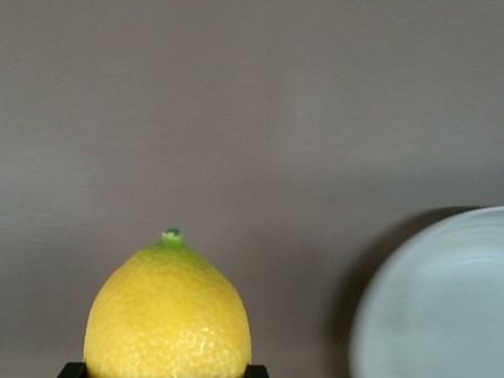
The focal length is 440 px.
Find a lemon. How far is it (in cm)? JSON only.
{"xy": [168, 349], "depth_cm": 13.2}
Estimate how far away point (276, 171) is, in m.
0.311
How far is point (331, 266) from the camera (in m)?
0.318
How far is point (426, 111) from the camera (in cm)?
30.5
